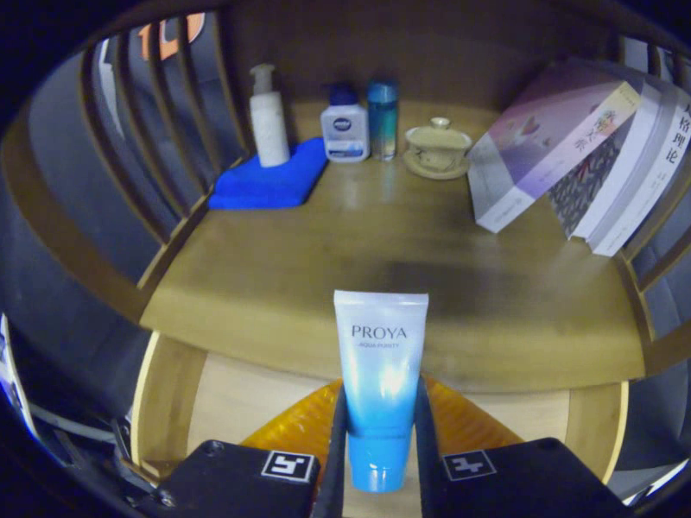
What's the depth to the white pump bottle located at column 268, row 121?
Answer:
304 mm.
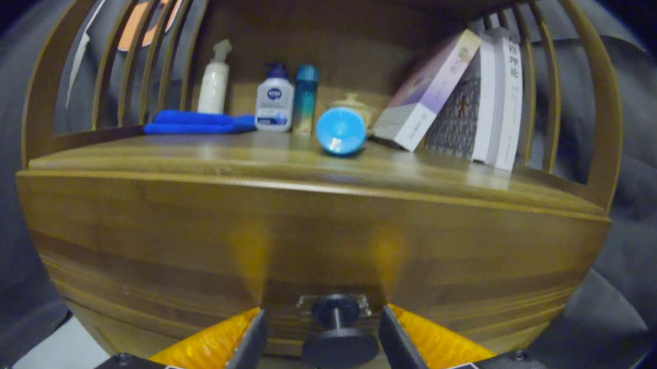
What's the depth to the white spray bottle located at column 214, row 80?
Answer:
387 mm.
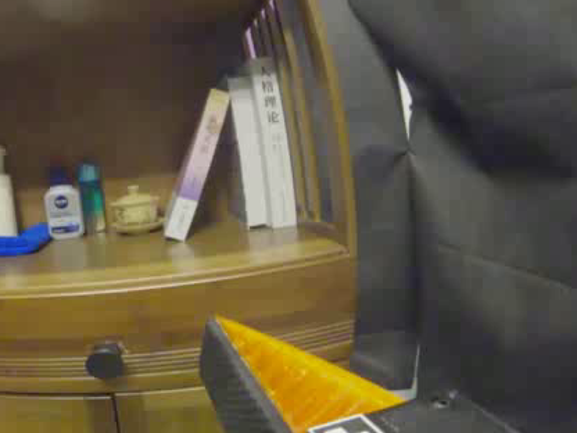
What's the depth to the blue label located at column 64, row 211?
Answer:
846 mm.
